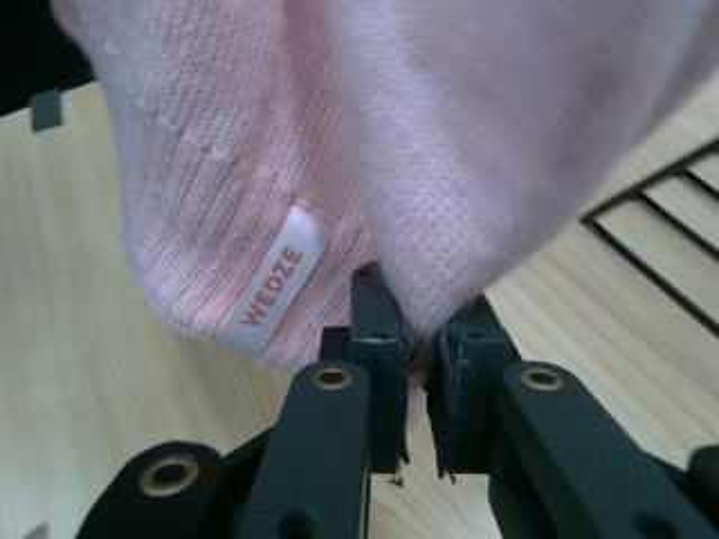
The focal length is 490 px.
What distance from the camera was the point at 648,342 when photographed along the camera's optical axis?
19.9 cm

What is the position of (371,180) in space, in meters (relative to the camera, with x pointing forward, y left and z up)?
(0.088, -0.002, 0.016)

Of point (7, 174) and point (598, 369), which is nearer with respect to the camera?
point (598, 369)

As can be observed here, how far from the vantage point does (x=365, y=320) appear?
87 mm

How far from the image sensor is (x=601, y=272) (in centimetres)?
22.2

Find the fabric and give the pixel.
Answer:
[342, 147]

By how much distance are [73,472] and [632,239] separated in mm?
265

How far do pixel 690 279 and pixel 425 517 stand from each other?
0.510 ft

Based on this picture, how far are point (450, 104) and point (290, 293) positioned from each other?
62 mm

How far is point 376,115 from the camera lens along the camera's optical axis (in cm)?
8.4

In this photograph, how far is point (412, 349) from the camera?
0.309 feet

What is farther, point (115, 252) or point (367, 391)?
point (115, 252)

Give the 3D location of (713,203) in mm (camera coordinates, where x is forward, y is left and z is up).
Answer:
(236, -175, 33)

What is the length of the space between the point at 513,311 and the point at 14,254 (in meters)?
0.264

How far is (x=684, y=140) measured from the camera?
0.266 m

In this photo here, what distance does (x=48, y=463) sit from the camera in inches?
7.75

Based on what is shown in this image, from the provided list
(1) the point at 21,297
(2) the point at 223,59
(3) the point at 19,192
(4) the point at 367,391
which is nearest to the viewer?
(4) the point at 367,391

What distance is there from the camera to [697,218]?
232 millimetres

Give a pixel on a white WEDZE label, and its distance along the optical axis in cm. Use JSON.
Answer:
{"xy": [277, 284], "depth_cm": 11.9}
